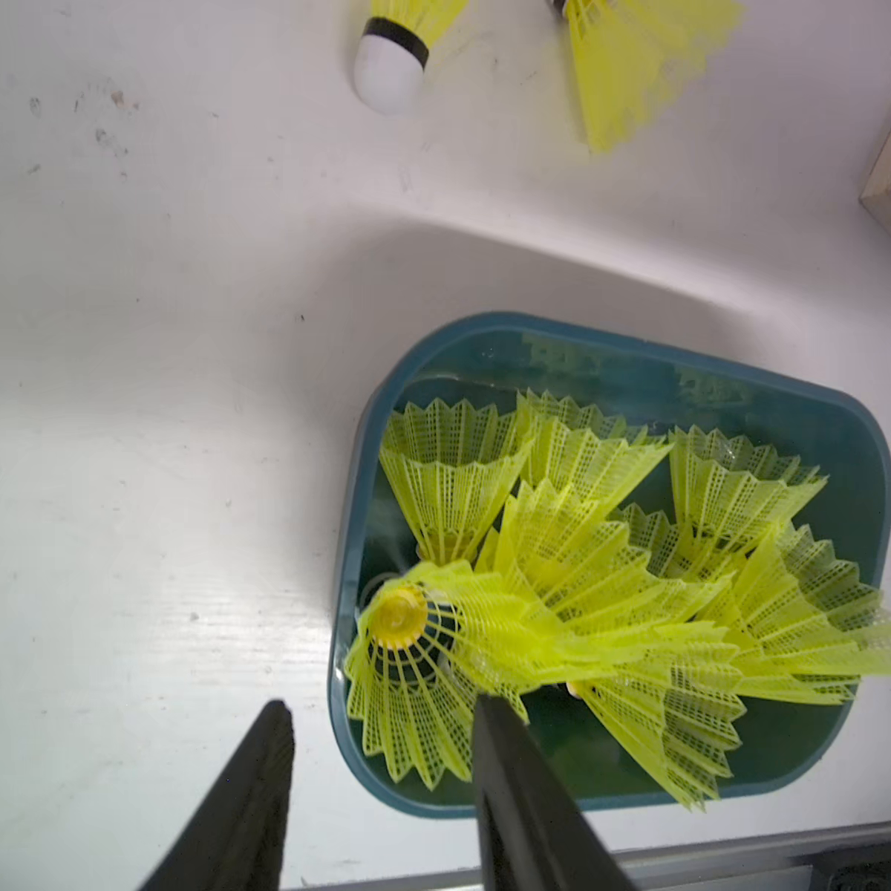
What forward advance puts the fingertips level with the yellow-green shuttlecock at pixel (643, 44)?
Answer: 190 millimetres forward.
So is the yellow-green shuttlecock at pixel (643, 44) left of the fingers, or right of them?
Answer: Confirmed: right.
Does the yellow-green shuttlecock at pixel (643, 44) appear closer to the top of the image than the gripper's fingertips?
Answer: Yes.
